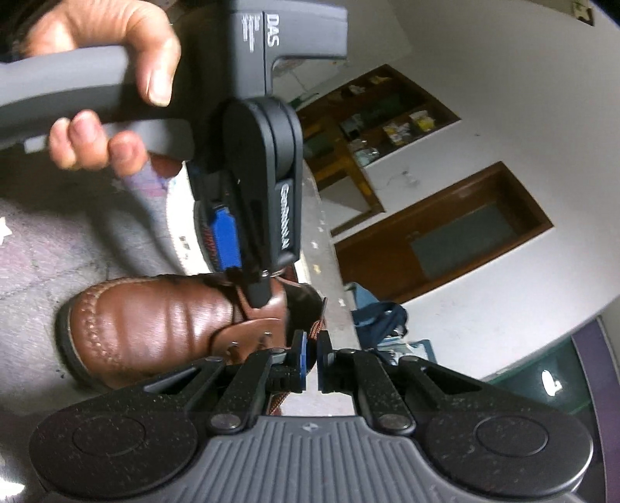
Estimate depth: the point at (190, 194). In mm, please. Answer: 335 mm
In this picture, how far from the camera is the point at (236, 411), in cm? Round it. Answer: 6 cm
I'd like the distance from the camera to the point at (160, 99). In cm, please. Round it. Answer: 10 cm
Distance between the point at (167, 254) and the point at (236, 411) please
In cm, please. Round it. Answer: 24 cm
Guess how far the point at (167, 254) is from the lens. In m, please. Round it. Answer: 0.26 m
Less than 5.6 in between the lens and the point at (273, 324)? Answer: no
